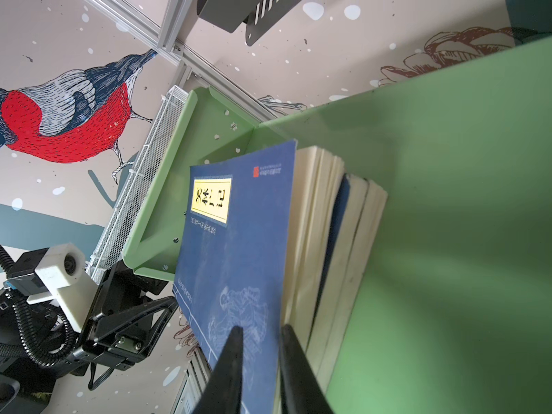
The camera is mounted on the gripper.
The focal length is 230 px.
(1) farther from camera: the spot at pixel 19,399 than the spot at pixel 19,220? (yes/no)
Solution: no
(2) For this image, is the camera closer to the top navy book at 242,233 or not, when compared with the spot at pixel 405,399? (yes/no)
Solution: no
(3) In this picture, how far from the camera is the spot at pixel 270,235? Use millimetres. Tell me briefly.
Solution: Estimated at 114 millimeters.
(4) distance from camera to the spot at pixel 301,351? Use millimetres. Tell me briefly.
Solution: About 79 millimeters from the camera.
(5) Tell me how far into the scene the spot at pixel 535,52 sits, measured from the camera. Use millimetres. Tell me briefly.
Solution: About 100 millimeters from the camera.
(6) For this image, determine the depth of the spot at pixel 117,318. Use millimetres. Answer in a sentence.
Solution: The spot at pixel 117,318 sits about 226 millimeters away.
